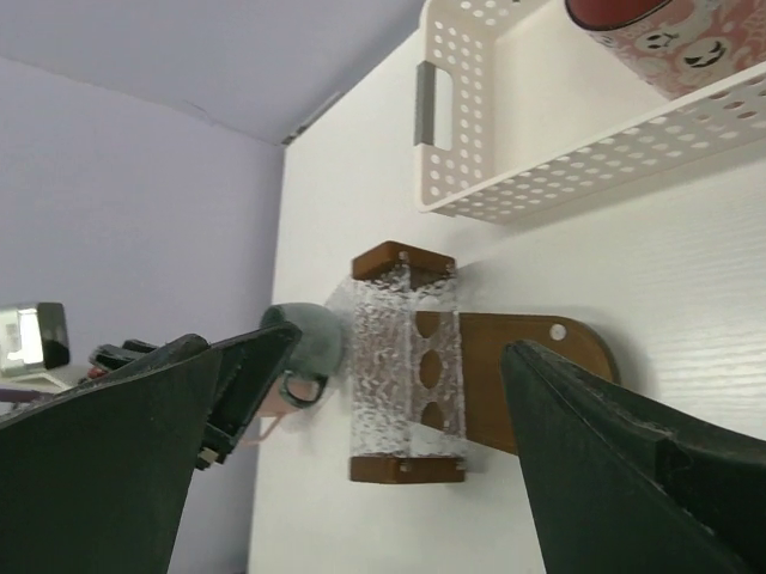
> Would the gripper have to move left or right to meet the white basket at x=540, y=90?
Right.
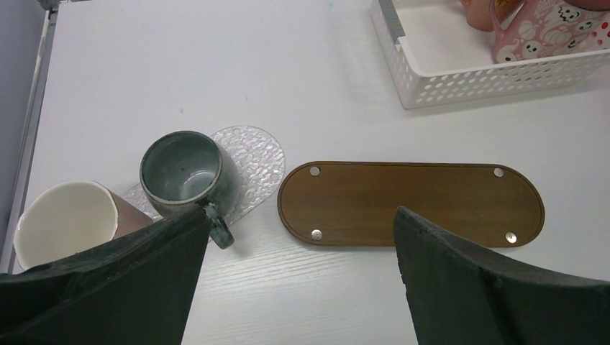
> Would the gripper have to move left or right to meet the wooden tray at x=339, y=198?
Right.
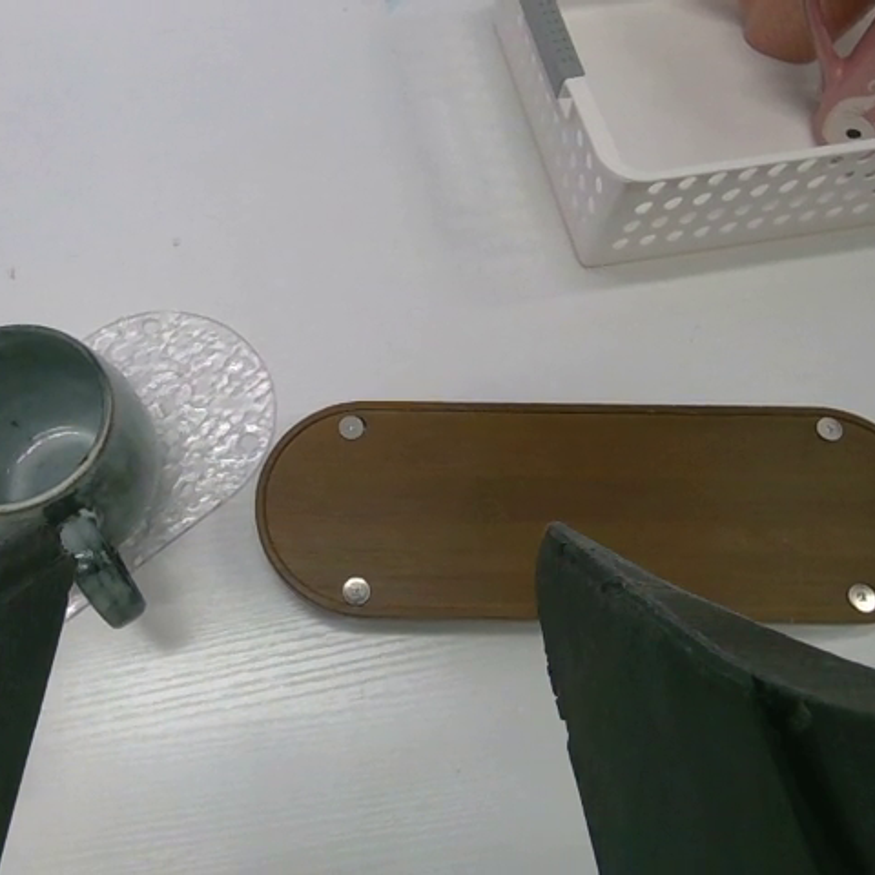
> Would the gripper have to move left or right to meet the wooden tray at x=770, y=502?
Right.
